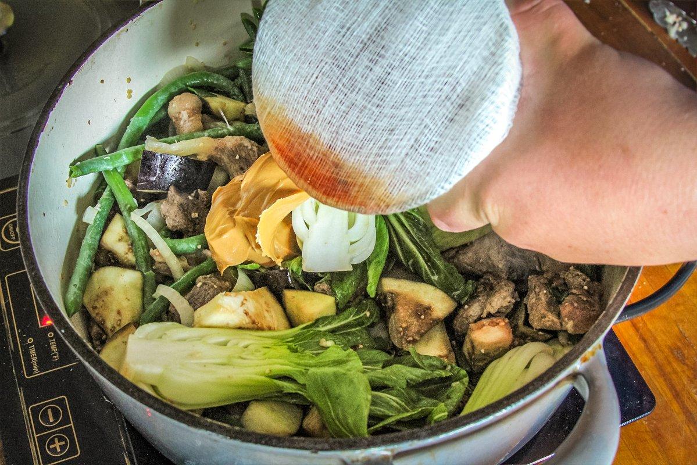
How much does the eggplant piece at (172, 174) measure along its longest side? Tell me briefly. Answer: A ruler laid along the eggplant piece at (172, 174) would read about 41 mm.
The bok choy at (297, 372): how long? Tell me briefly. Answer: The maximum extent of the bok choy at (297, 372) is roughly 164 mm.
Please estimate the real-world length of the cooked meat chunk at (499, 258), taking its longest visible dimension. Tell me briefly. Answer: At full length, the cooked meat chunk at (499, 258) measures close to 65 mm.
